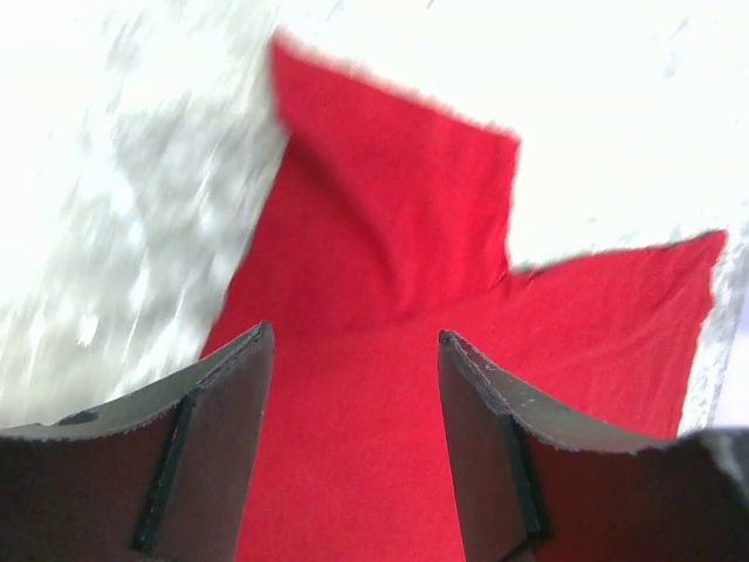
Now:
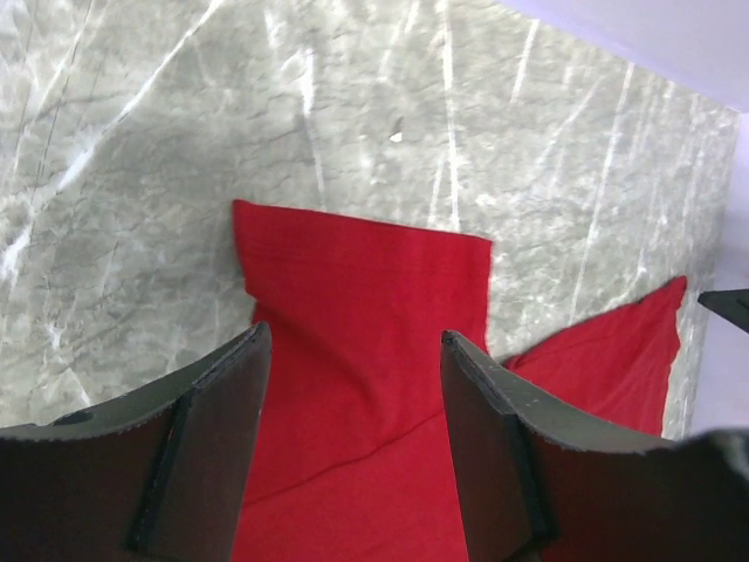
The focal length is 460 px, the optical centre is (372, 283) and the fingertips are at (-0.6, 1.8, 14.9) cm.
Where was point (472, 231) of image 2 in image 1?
[501, 122]
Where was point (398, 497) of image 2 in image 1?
[409, 377]
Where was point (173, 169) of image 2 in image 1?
out of view
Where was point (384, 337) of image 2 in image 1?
[406, 210]
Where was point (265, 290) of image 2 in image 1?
[297, 131]
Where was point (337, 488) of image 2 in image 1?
[352, 355]
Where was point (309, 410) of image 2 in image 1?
[329, 265]
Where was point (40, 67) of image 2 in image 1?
out of view
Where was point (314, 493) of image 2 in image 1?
[328, 351]
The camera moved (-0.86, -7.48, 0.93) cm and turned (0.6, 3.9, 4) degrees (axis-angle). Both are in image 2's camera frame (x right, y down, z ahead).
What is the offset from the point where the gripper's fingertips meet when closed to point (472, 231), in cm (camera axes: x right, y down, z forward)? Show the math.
In image 1: (501, 122)
Lens distortion: small
Corrected for the turn = (501, 122) rotated by (-0.6, -3.9, -4) degrees = (456, 123)
Disparity in y = 123 − 231 = -108 px
Pixels from centre = 123 − 283 = -160 px
Depth = (focal length × move down − pixels from centre × move ahead) ÷ disparity = (460 × (-7.48) − (-160) × 0.93) ÷ (-108) = (-3440.8 − (-148.8)) ÷ (-108) = -3292 ÷ (-108) = 30.5 cm
Right of the camera = (x − centre x) × depth ÷ focal length = (472 − 372) × 30.5 ÷ 460 = 6.6 cm
Down from the camera = (y − centre y) × depth ÷ focal length = (231 − 283) × 30.5 ÷ 460 = -3.4 cm
Offset = (right, down, depth) − fingertips = (6.6, -3.4, 30.5) − (-0.6, 1.8, 14.9) = (7.2, -5.2, 15.6) cm
Between the fingers? no
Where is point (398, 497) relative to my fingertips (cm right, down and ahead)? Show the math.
In image 1: (409, 377)
Lens distortion: small
Corrected for the turn = (409, 377) rotated by (-0.6, -3.9, -4) degrees = (384, 380)
Disparity in y = 380 − 497 = -117 px
Pixels from centre = 380 − 283 = 97 px
Depth = (focal length × move down − pixels from centre × move ahead) ÷ disparity = (460 × (-7.48) − 97 × 0.93) ÷ (-117) = (-3440.8 − 90.21) ÷ (-117) = -3531.01 ÷ (-117) = 30.2 cm
Right of the camera = (x − centre x) × depth ÷ focal length = (398 − 372) × 30.2 ÷ 460 = 1.7 cm
Down from the camera = (y − centre y) × depth ÷ focal length = (497 − 283) × 30.2 ÷ 460 = 14.0 cm
Offset = (right, down, depth) − fingertips = (1.7, 14.0, 30.2) − (-0.6, 1.8, 14.9) = (2.3, 12.2, 15.3) cm
Between the fingers? no
